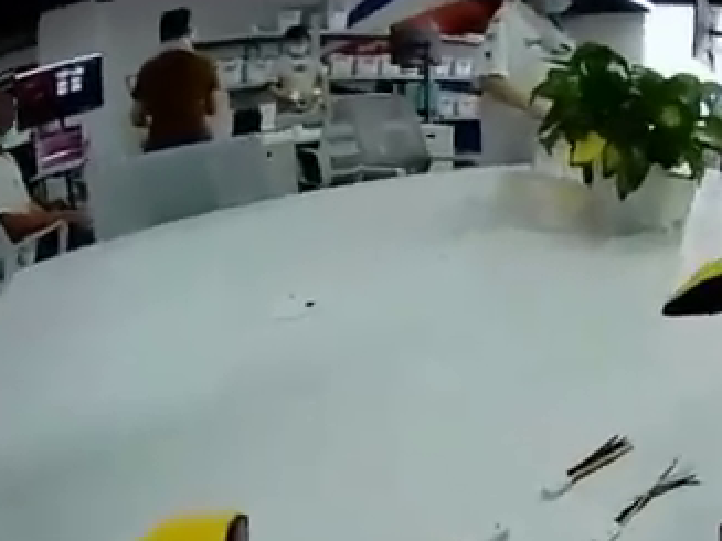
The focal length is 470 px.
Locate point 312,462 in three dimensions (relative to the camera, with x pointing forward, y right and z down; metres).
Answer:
(0.297, -0.038, 0.127)

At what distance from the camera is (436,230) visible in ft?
2.531

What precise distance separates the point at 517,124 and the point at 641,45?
15.993 ft

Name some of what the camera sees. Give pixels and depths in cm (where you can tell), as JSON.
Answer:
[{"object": "smooth white bench", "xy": [341, 356], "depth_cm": 42.2}, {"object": "dark striped cable", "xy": [588, 462]}, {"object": "leafy green plant", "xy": [630, 118], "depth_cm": 62.0}]

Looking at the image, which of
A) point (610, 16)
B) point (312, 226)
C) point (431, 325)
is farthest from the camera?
point (610, 16)

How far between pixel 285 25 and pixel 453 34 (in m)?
2.046

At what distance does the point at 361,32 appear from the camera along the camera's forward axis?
498.1 cm

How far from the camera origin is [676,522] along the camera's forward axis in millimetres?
194

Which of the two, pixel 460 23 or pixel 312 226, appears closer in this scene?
pixel 312 226

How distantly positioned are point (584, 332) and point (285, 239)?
0.522 meters

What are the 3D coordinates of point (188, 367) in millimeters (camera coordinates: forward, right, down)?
(424, -171, 87)

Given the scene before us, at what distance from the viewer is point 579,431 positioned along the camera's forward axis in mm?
288

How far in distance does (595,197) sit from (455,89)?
4.998 m

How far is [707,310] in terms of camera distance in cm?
21.0

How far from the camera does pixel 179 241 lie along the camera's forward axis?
2.768 ft

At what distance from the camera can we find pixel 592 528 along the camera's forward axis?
8.18 inches

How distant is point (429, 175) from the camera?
1262mm

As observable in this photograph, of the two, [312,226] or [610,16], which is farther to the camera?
[610,16]
